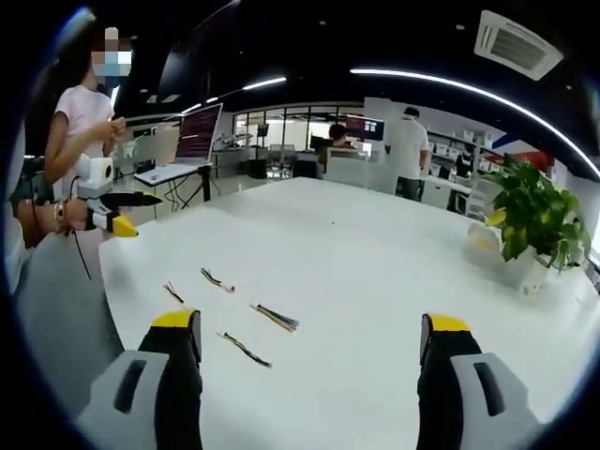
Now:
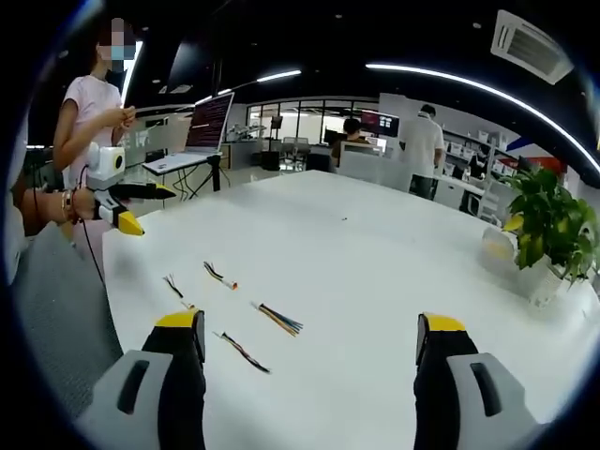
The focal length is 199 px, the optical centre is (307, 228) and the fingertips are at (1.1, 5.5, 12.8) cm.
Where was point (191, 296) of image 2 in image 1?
[191, 301]
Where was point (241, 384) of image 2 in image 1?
[244, 379]
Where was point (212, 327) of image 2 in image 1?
[213, 328]
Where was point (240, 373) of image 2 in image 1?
[241, 369]
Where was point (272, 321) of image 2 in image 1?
[270, 319]
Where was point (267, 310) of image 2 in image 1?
[265, 310]
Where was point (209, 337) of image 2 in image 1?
[207, 336]
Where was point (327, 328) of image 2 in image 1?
[322, 324]
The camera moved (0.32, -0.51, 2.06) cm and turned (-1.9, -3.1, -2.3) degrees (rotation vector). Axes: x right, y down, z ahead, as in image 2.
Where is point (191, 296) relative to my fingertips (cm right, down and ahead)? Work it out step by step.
Match in image 1: (191, 301)
Lens distortion: too large to triangulate
Estimated depth ~ 25.5 cm
Right of the camera ~ -17.8 cm
Down from the camera ~ 10.5 cm
Offset = (right, down, depth) - fingertips = (-17.8, 10.5, 25.5) - (1.1, 5.5, 12.8) = (-18.9, 5.0, 12.7) cm
Is that point where the fingertips would close? no
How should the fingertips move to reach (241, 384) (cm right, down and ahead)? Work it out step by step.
Match in image 1: (244, 379)
Lens distortion: too large to triangulate
Estimated depth ~ 15.3 cm
Right of the camera ~ -7.0 cm
Down from the camera ~ 16.6 cm
Offset = (right, down, depth) - fingertips = (-7.0, 16.6, 15.3) - (1.1, 5.5, 12.8) = (-8.1, 11.1, 2.5) cm
Is that point where the fingertips would close? no
